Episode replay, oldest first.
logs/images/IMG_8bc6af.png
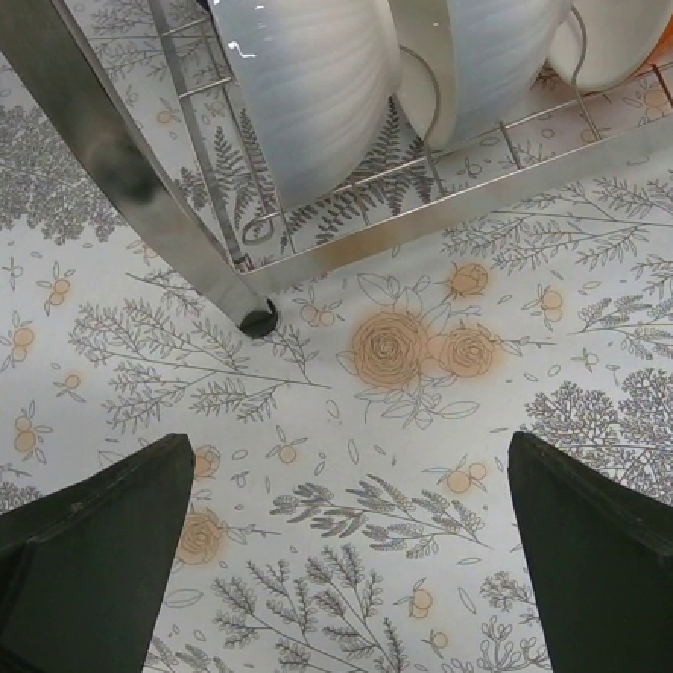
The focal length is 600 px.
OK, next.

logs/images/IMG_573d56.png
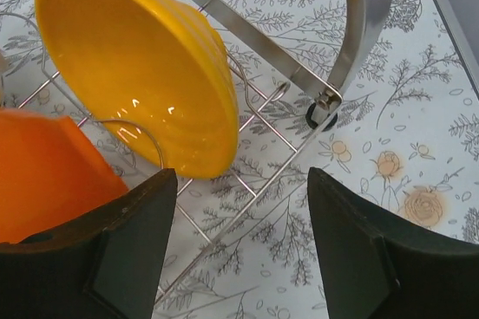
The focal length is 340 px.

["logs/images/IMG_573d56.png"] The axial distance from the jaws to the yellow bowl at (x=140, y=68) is 6.8 centimetres.
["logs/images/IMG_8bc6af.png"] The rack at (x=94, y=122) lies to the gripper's left.
